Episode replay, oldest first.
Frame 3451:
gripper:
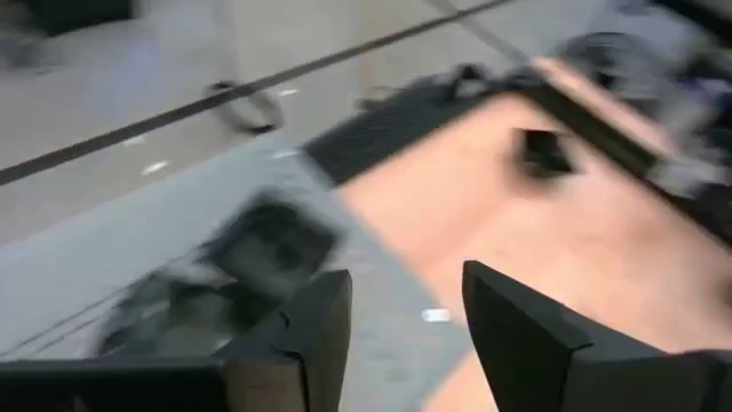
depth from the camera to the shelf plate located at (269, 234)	24 centimetres.
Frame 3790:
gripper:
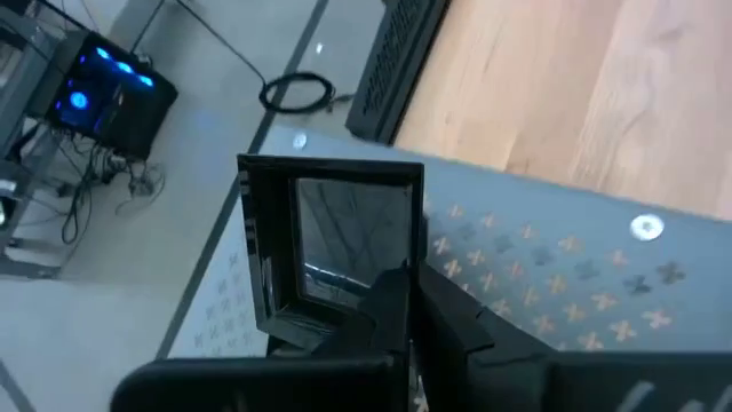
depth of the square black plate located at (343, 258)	13 centimetres.
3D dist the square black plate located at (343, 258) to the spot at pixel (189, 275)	174 centimetres.
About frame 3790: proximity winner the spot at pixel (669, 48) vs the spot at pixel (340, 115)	The spot at pixel (669, 48).
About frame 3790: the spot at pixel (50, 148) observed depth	212 centimetres.
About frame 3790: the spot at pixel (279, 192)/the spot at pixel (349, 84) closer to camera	The spot at pixel (279, 192).
